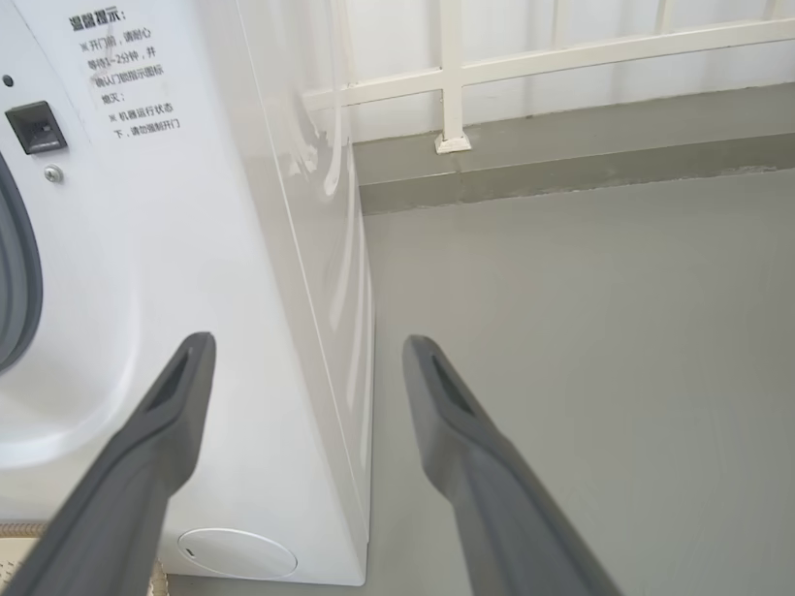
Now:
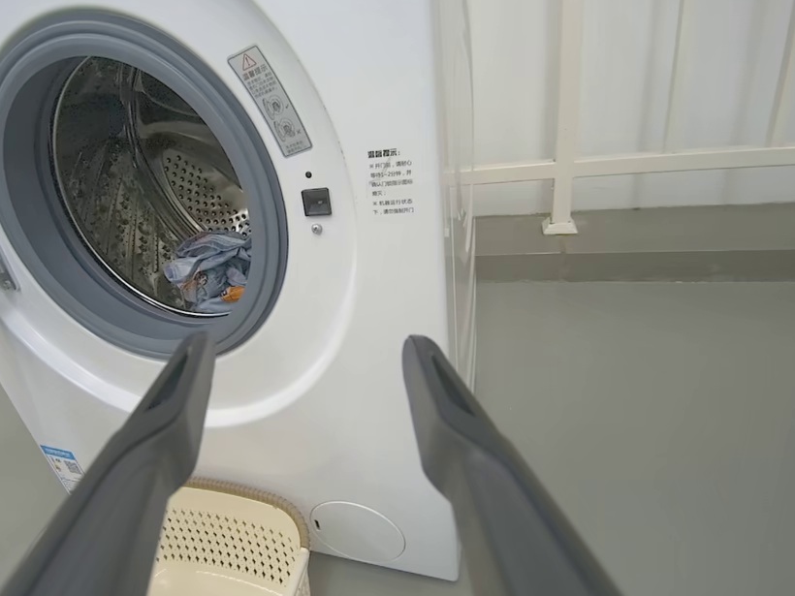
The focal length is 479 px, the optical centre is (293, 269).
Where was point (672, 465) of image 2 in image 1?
[585, 395]
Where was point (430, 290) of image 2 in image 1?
[240, 251]
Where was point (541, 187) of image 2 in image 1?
[430, 101]
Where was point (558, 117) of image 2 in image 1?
[442, 18]
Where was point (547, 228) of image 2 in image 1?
[440, 146]
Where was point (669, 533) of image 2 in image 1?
[589, 477]
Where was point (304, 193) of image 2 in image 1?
[13, 114]
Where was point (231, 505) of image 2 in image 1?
hidden
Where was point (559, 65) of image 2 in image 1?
out of view
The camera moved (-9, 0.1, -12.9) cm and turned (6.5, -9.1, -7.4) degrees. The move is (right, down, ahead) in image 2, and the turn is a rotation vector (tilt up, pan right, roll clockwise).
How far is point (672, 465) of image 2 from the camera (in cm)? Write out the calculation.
Match in image 1: (585, 395)
Lens distortion: too large to triangulate
Estimated depth ≈ 59.5 cm
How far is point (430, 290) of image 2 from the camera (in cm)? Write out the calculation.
Match in image 1: (240, 251)
Lens distortion: small
Without the rotation = (240, 251) rotated by (-6.5, 9.1, 7.4) degrees = (315, 304)
Parallax in x = 315 − 430 = -115 px
Pixels from centre = 315 − 293 = 22 px
Depth = (focal length × move right − pixels from centre × move ahead) ÷ parallax = (479 × (-9) − 22 × (-12.9)) ÷ (-115) = (-4311 − (-283.8)) ÷ (-115) = -4027.2 ÷ (-115) = 35.0 cm
